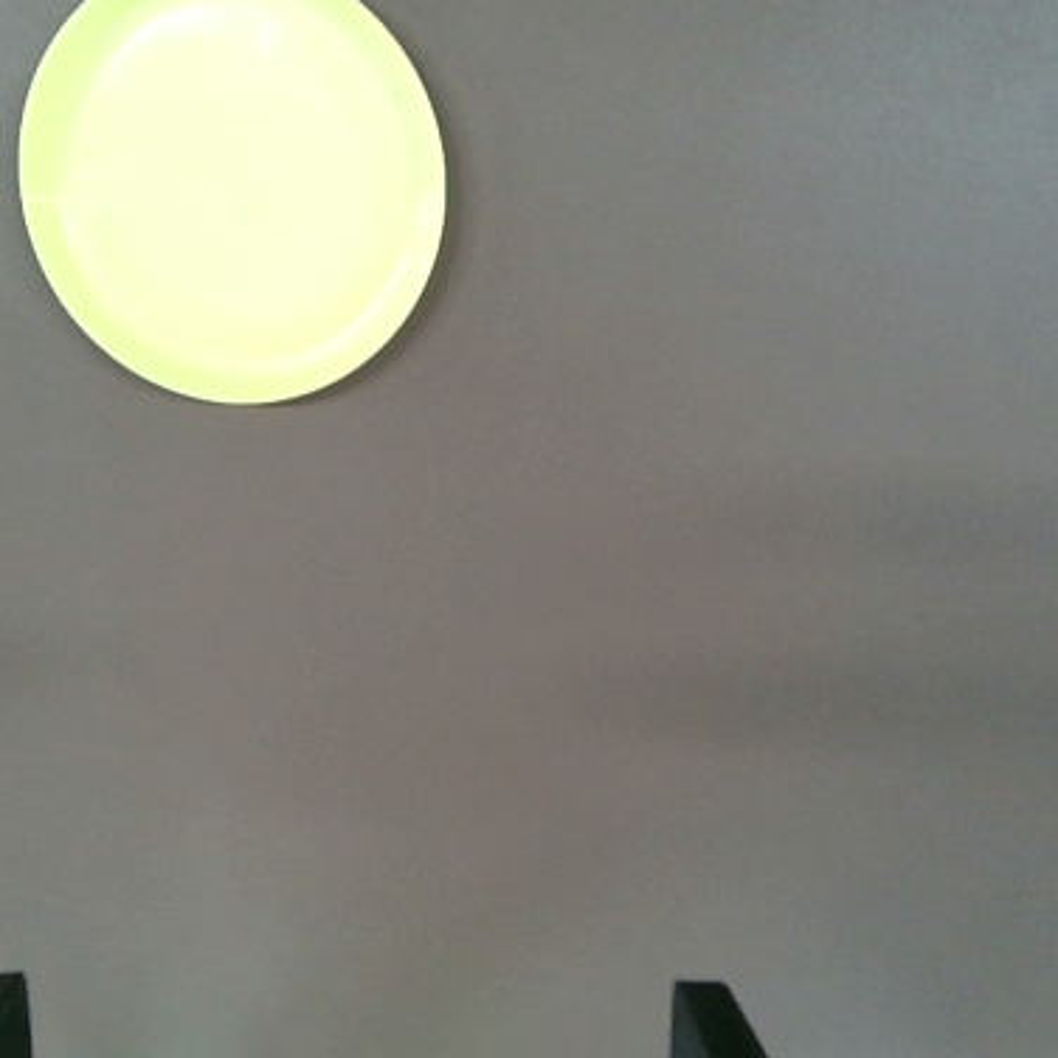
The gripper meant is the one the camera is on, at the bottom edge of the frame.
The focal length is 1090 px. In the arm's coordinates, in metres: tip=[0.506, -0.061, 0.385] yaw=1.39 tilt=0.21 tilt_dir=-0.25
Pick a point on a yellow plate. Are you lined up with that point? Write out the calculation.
Yellow plate: pixel (232, 136)
Spot straight below the gripper: (415, 480)
Gap right in the image ≈ -0.078 m
Gap up in the image ≈ 0.155 m
Image right, in the arm's axes = (cos(yaw), sin(yaw)) = (cos(1.39), sin(1.39)) = (0.180, 0.984)
Image up, in the arm's axes = (-sin(yaw), cos(yaw)) = (-0.984, 0.180)
Move = gap right * image right + gap up * image up = -0.078 * (0.180, 0.984) + 0.155 * (-0.984, 0.180) = (-0.167, -0.049) m
New position = tip + move = (0.506, -0.061) + (-0.167, -0.049) = (0.339, -0.110) m
Length of the move = sqrt((-0.167)^2 + (-0.049)^2) = 0.174 m
Lined up (within 0.02 m)? 0.174 >= 0.02, so no
